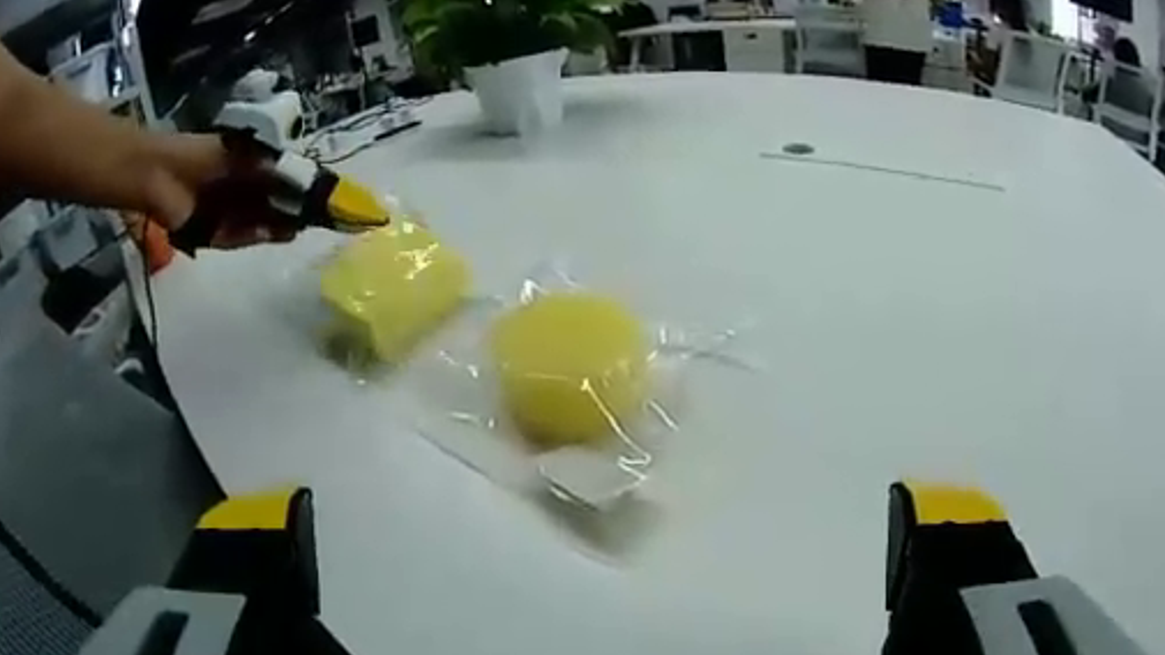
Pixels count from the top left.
A graduated filter darkens the photo progressively toward its top edge. Which of the potted plant or the yellow silicone block at pixel [575, 347] gets darkened more?

The potted plant

Reading the photo row by row from the bottom, which of the potted plant or the yellow silicone block at pixel [575, 347] would you reach first?

The yellow silicone block

